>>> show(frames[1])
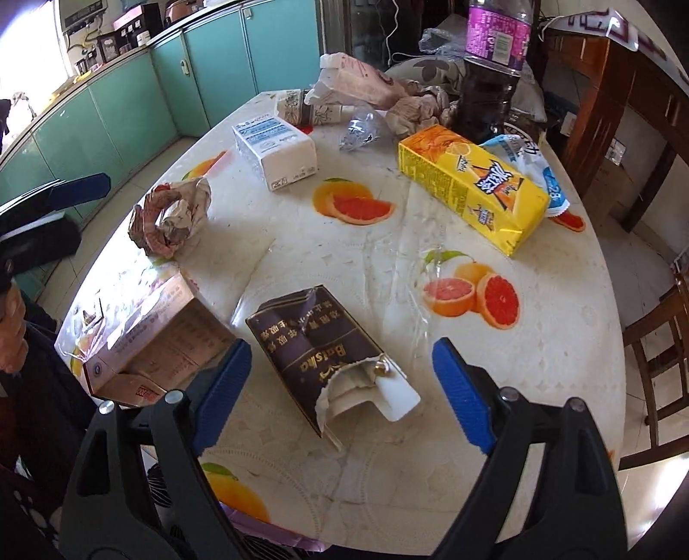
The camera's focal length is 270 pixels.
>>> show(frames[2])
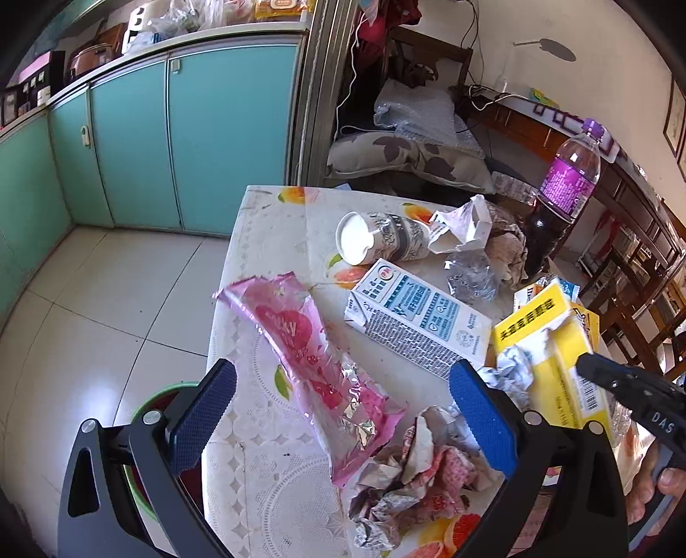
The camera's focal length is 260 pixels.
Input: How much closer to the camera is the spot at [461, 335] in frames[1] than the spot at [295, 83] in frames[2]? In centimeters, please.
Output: 37.8 cm
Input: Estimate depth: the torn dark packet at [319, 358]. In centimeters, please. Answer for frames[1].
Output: 11.9 cm
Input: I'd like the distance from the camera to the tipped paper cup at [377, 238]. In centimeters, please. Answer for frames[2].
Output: 23.6 cm
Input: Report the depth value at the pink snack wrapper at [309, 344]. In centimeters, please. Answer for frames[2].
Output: 17.5 cm
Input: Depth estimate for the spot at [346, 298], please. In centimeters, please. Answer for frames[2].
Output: 23.3 cm
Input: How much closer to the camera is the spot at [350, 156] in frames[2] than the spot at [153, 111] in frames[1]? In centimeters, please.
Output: 45.7 cm
